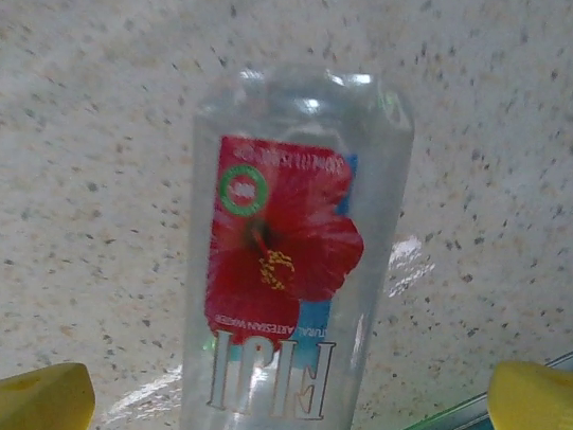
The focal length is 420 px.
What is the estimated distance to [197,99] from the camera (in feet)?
0.491

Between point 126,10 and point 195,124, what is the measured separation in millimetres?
44

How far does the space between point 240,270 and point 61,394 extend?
47 millimetres

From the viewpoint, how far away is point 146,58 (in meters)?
0.147

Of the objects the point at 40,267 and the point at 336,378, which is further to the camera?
the point at 40,267

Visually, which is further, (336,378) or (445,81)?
(445,81)

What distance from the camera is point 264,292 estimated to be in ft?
0.349

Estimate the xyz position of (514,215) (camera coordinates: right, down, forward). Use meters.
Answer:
(0.088, 0.000, 0.160)

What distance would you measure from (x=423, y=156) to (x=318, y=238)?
72 mm

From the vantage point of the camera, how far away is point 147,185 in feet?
0.509

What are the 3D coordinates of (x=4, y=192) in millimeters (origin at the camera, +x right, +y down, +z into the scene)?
(-106, -9, 155)

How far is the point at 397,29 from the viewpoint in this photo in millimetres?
146

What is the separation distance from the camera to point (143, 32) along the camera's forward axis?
14.5cm

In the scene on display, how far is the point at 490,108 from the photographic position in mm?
152

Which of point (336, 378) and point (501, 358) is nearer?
point (336, 378)

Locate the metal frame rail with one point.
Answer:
[439,426]

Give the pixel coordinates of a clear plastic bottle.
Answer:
(282, 268)

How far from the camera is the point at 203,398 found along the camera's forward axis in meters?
0.117

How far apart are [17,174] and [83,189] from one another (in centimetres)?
2.5
